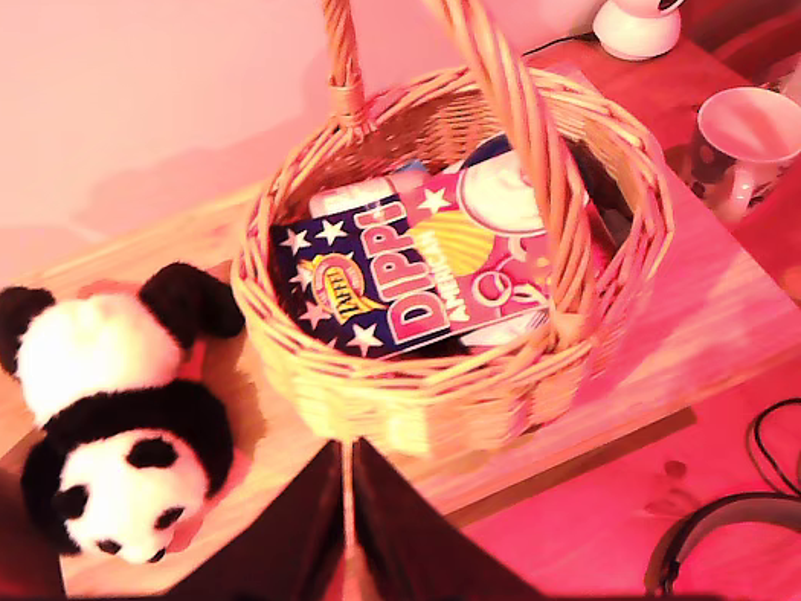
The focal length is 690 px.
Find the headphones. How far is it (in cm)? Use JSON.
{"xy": [778, 508], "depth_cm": 46.8}
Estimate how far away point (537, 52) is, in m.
0.74
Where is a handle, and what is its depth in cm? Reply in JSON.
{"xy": [501, 73], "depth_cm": 20.3}
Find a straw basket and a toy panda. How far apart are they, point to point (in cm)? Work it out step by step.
Straw basket: at (429, 404), depth ≈ 29.0 cm
Toy panda: at (135, 453), depth ≈ 36.0 cm
Difference across the image ≈ 14.8 cm
Depth difference = 36.0 − 29.0 = 7.0 cm
Total distance = √(difference across the image² + depth difference²) = √(14.8² + 7.0²) = 16.4 cm
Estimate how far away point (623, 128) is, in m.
0.34
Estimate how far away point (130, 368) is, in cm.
38.5
